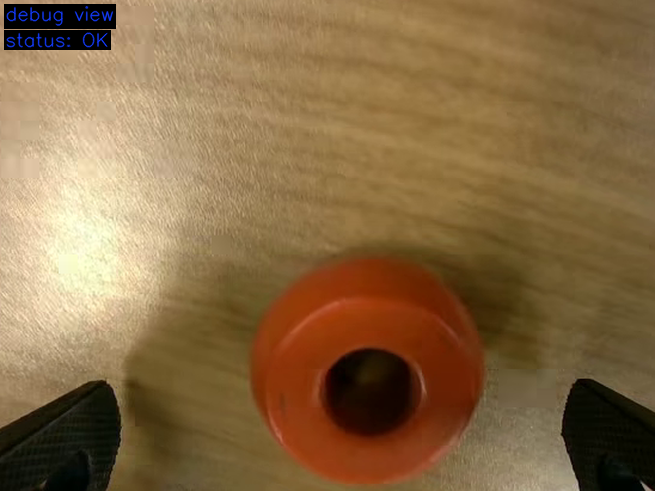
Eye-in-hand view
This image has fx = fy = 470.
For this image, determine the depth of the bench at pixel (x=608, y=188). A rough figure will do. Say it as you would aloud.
nine centimetres
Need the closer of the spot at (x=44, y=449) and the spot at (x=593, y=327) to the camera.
the spot at (x=44, y=449)
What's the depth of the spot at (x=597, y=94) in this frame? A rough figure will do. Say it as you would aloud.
nine centimetres
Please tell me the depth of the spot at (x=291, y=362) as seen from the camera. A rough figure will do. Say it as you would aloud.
eight centimetres
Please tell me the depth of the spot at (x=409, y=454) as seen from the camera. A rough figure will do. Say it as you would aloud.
eight centimetres
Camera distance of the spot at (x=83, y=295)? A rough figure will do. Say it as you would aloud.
ten centimetres
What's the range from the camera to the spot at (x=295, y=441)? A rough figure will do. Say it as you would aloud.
eight centimetres
